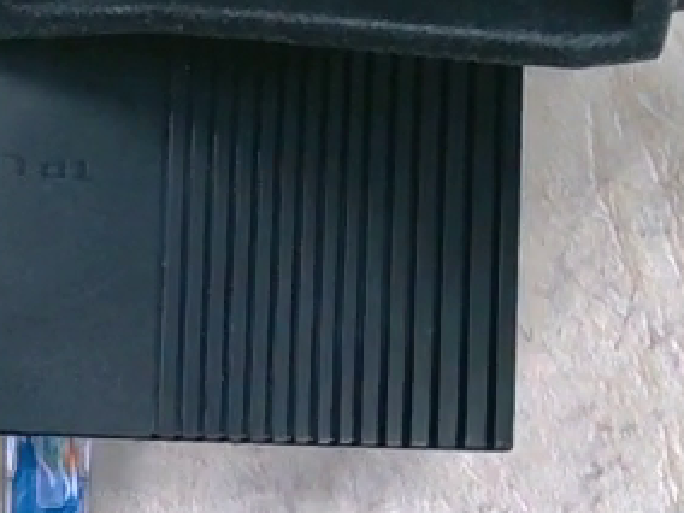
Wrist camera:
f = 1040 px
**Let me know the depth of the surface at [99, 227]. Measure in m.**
Approx. 0.129 metres.

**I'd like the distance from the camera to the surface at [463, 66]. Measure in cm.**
Approx. 15.1 centimetres.

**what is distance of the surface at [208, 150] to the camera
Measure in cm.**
Approx. 13.6 centimetres.

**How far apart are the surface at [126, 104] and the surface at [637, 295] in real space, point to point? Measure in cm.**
Approx. 10.0 centimetres.

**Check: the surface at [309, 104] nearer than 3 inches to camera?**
Nope.

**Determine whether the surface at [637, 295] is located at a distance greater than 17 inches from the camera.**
Nope.

